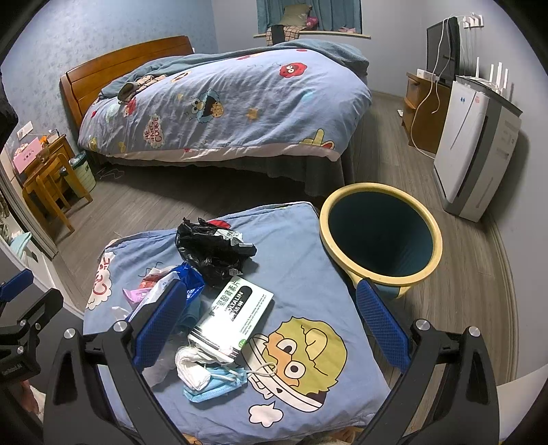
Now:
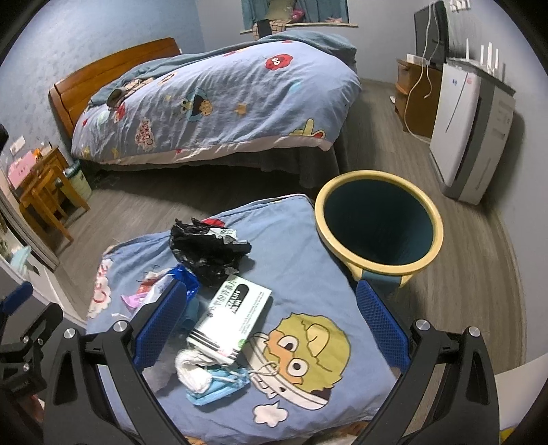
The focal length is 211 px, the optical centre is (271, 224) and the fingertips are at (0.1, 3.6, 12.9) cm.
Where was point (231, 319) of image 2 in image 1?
[233, 320]
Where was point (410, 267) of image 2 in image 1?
[408, 279]
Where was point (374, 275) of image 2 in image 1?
[374, 285]
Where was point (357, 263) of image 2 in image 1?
[357, 272]
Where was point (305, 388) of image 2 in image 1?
[301, 390]
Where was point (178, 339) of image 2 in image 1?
[178, 337]
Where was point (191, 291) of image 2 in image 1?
[196, 290]
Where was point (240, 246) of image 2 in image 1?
[246, 249]
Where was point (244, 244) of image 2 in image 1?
[249, 247]
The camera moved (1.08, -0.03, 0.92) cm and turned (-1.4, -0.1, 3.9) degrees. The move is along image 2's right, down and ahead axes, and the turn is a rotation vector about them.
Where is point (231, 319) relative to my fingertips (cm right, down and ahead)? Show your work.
In image 1: (233, 320)
Lens distortion: small
Corrected for the turn = (233, 320) rotated by (1.4, 0.1, -3.9) degrees = (240, 316)
Shift in x = 240 − 231 = 9 px, too small to triangulate
Estimated depth ≈ 26.2 cm
Right of the camera ≈ -5.4 cm
Down from the camera ≈ 12.9 cm
From the fingertips = (right, down, depth) − fingertips = (-5.4, 12.9, 26.2) − (0.1, 3.6, 12.9) = (-5.5, 9.3, 13.3) cm
Between the fingers? no
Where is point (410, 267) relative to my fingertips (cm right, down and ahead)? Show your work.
In image 1: (408, 279)
Lens distortion: too large to triangulate
Estimated depth ≈ 27.0 cm
Right of the camera ≈ 21.6 cm
Down from the camera ≈ 6.6 cm
From the fingertips = (right, down, depth) − fingertips = (21.6, 6.6, 27.0) − (0.1, 3.6, 12.9) = (21.5, 3.0, 14.1) cm
Between the fingers? no
